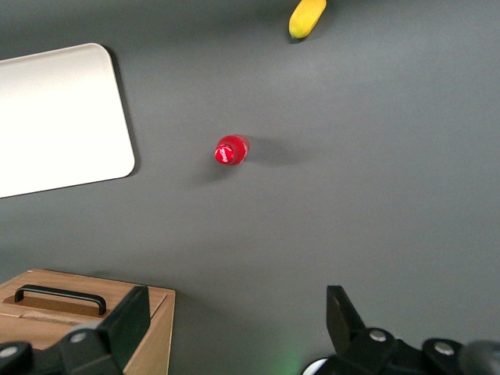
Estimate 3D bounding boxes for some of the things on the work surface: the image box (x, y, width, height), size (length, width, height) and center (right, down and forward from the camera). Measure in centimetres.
1. red bottle: [214, 134, 36, 32]; [4.8, 4.5, 14.7]; [-2.8, -6.9, 53.9] cm

